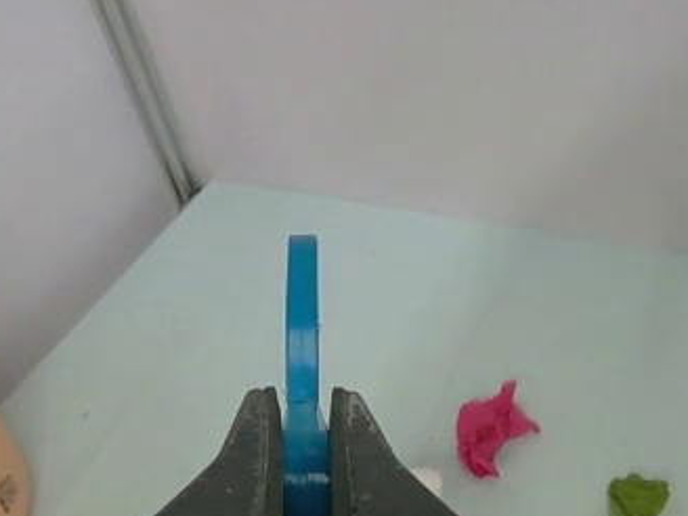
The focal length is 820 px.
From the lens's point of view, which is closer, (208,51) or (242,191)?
(208,51)

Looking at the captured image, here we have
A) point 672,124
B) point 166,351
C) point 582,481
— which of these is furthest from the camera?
point 166,351

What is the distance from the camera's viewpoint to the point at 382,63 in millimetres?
827

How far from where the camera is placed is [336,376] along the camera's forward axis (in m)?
0.77

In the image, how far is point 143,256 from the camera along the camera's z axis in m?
0.98

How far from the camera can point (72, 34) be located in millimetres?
912

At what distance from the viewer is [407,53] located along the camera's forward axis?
806 millimetres

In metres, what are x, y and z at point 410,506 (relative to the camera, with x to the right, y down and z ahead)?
(0.007, 0.028, 0.090)

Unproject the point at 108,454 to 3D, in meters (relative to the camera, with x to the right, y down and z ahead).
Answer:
(-0.223, 0.183, 0.752)

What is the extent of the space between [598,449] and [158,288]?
20.34 inches

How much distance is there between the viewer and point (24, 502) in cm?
69.9

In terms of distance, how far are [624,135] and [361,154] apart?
11.35 inches

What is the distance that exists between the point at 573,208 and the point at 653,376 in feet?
0.67

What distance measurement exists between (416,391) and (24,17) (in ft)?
1.83

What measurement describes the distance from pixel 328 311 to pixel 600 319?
265 mm

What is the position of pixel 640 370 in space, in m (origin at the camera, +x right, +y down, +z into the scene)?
(0.251, 0.095, 0.700)

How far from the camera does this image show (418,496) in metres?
0.09

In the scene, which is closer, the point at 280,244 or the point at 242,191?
the point at 280,244

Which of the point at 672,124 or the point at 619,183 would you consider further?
the point at 619,183

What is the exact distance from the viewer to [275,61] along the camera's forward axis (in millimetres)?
893

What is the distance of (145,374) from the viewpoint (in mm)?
826

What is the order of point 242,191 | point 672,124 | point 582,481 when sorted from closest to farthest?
point 582,481, point 672,124, point 242,191

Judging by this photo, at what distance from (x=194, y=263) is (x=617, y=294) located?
468mm
